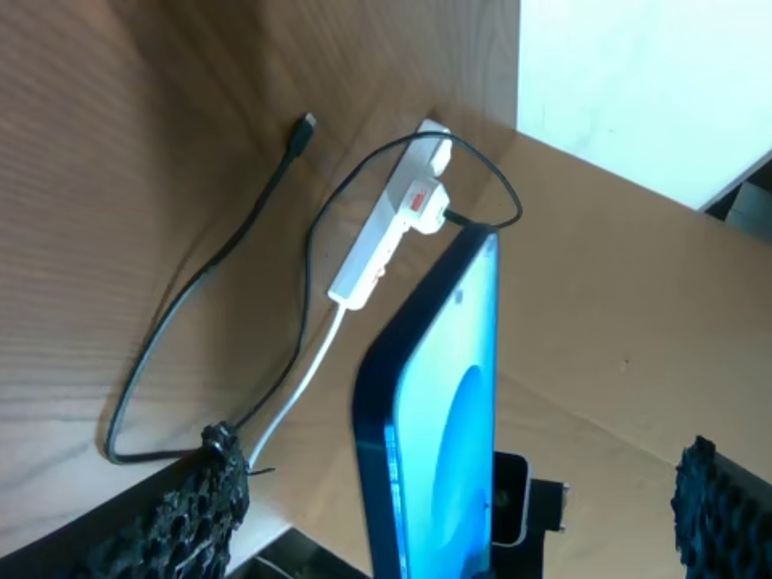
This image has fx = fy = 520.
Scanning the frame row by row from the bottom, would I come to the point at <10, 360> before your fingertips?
no
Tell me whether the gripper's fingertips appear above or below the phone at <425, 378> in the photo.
below
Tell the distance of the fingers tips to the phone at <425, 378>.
1.9 cm
